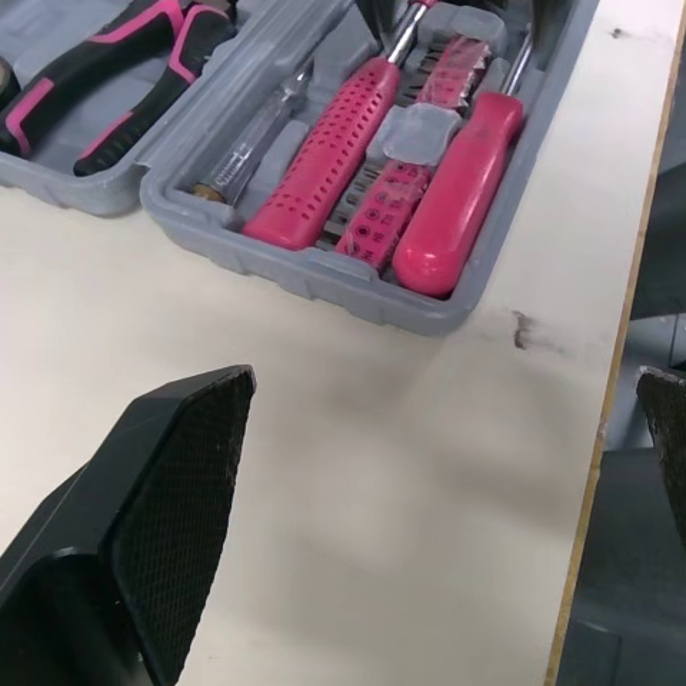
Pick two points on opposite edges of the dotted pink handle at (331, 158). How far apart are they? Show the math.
True size ~ 2.2 cm
Opposite edges: (306, 140), (354, 174)
Size in pixels = sqrt((354 - 306)**2 + (174 - 140)**2) = 59 px
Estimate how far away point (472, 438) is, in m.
0.174
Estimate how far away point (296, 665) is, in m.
0.142
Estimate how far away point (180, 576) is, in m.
0.070
